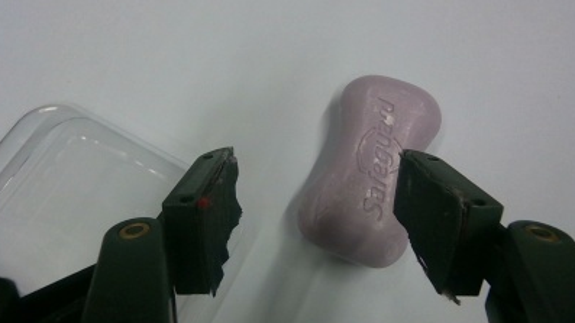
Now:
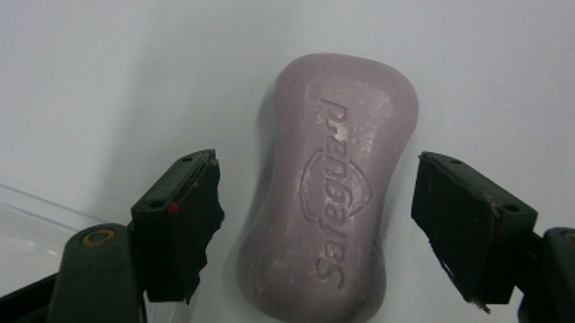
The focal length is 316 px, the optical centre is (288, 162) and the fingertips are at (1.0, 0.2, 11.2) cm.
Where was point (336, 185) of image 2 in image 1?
[383, 151]
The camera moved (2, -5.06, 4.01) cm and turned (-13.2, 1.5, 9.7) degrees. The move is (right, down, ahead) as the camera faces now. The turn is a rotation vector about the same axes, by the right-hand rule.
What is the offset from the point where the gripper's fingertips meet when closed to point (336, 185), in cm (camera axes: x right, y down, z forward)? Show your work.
Match in image 1: (383, 151)
Lens distortion: small
Without the rotation = (383, 151) rotated by (13.2, -1.5, -9.7) degrees = (368, 61)
Disparity in y = 61 - 185 = -124 px
Pixels from centre = 61 - 162 = -101 px
Depth = (focal length × move down - pixels from centre × move ahead) / disparity = (316 × (-5.06) - (-101) × 4.01) / (-124) = (-1598.96 - (-405.01)) / (-124) = -1193.95 / (-124) = 9.6 cm
Right of the camera = (x - centre x) × depth / focal length = (336 - 288) × 9.6 / 316 = 1.5 cm
Down from the camera = (y - centre y) × depth / focal length = (185 - 162) × 9.6 / 316 = 0.7 cm
Offset = (right, down, depth) - fingertips = (1.5, 0.7, 9.6) - (1.0, 0.2, 11.2) = (0.5, 0.5, -1.6) cm
Would closing now pinch that exact spot? yes
